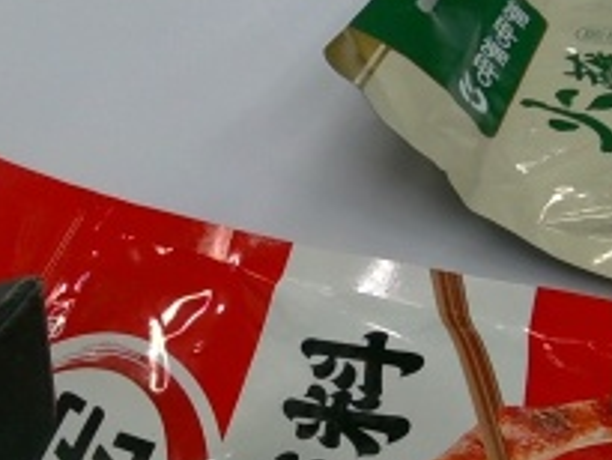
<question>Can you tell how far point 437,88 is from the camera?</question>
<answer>Maybe 17.3 centimeters.</answer>
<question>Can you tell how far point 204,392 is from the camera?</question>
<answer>Maybe 14.1 centimeters.</answer>
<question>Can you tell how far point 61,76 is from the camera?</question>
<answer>Maybe 21.8 centimeters.</answer>
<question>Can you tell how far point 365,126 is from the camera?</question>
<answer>Maybe 19.8 centimeters.</answer>
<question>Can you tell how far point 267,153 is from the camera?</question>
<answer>Maybe 19.3 centimeters.</answer>
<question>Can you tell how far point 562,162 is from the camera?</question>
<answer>Maybe 17.7 centimeters.</answer>
